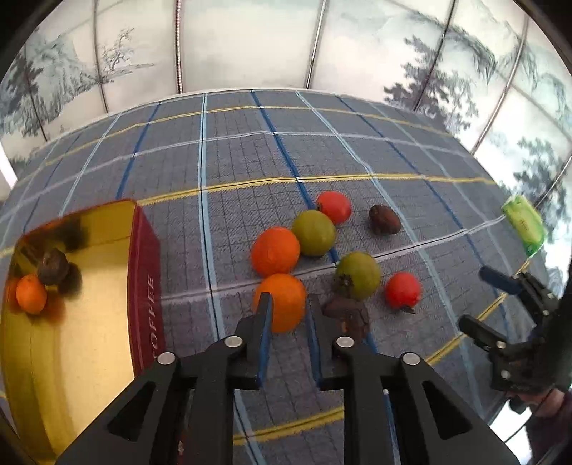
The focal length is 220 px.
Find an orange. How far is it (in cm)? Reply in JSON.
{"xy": [286, 289], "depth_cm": 12.9}
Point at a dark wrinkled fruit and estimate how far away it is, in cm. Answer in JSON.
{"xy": [384, 220], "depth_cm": 18.7}
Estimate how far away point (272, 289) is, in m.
0.130
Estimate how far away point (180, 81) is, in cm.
56.6
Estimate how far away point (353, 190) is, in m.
0.239
